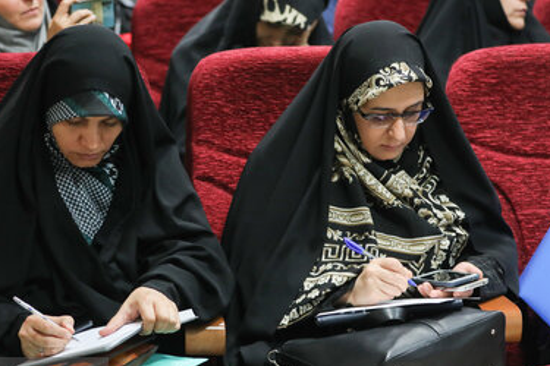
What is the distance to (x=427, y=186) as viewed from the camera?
16.4ft

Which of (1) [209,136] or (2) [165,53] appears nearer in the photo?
(1) [209,136]

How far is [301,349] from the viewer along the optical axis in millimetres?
4349

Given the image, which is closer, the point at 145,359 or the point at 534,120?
the point at 145,359

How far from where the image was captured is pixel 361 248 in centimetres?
472

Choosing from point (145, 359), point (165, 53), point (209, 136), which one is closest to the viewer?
point (145, 359)

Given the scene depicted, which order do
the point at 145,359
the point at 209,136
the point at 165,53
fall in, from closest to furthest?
the point at 145,359 → the point at 209,136 → the point at 165,53

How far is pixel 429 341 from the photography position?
4.15 meters

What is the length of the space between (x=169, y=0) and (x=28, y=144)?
313 cm

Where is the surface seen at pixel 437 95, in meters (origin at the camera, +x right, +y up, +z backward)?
(0.34, 0.18, -4.90)

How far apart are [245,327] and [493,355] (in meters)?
0.56

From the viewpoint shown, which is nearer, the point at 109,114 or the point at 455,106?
the point at 109,114

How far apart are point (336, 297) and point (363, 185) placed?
0.31 meters

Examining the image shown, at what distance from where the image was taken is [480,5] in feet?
24.5

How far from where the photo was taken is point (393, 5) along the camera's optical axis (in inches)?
307

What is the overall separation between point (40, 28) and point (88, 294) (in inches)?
111

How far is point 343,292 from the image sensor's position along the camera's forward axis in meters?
4.66

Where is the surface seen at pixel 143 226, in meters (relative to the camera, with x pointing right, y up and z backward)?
(-0.27, -0.09, -4.72)

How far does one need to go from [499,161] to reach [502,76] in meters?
0.21

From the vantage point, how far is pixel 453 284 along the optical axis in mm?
4546

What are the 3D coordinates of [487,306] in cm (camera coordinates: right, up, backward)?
(43, -25, -467)

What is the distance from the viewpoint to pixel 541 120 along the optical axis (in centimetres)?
567

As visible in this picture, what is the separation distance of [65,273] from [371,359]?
2.36 ft
